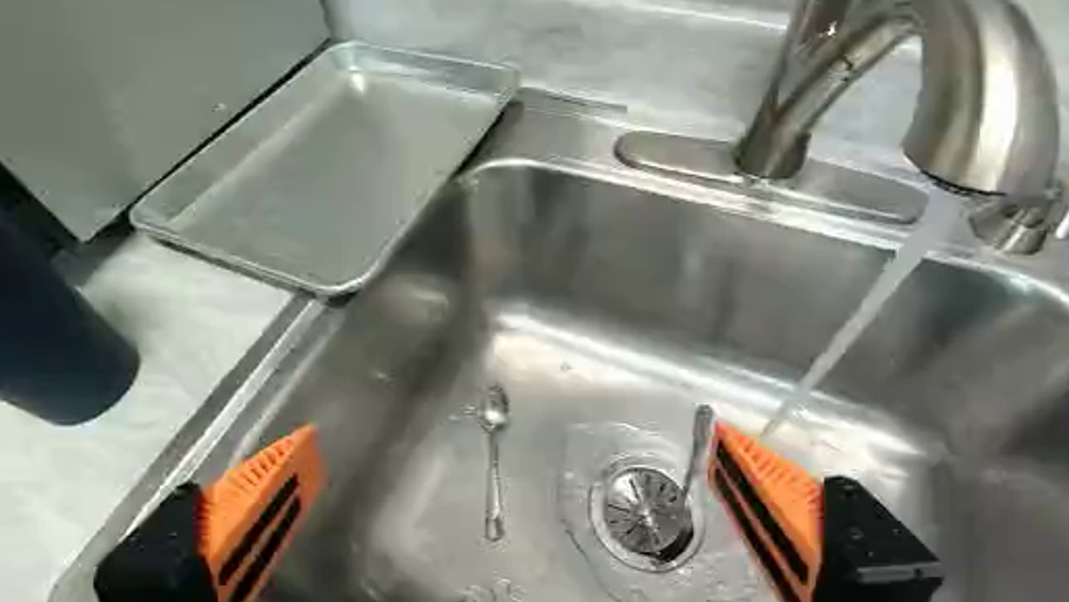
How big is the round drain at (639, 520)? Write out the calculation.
Physical size: about 10.1 cm
Edges: (609, 551), (678, 482)
Size in the image = sqrt((678 - 609)^2 + (551 - 482)^2) = 98 px
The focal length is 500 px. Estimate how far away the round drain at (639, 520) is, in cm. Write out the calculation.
Distance from the camera = focal length * physical size / size in the image = 500 * 10.1 / 98 = 51.5 cm
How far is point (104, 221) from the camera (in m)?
0.40
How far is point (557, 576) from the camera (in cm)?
47.1
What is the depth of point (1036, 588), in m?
0.35
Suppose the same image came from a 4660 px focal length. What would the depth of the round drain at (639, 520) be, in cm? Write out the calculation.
Distance from the camera = focal length * physical size / size in the image = 4660 * 10.1 / 98 = 480.3 cm
